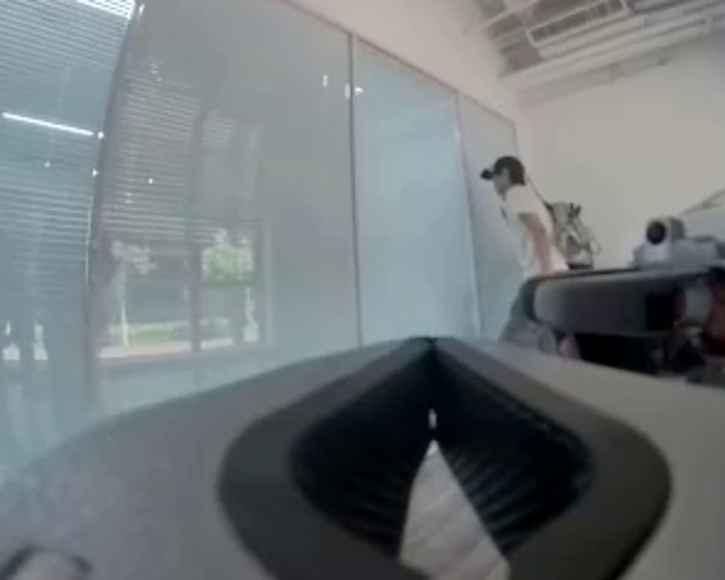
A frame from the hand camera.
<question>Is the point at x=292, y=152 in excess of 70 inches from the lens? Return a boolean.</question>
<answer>false</answer>
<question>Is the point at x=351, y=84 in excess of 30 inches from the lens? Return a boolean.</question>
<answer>true</answer>
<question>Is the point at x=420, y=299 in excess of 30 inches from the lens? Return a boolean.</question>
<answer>true</answer>
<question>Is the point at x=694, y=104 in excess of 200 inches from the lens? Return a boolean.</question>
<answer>false</answer>
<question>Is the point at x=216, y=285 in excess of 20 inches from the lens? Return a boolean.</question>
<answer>true</answer>
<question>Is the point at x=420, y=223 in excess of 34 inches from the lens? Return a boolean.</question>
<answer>true</answer>
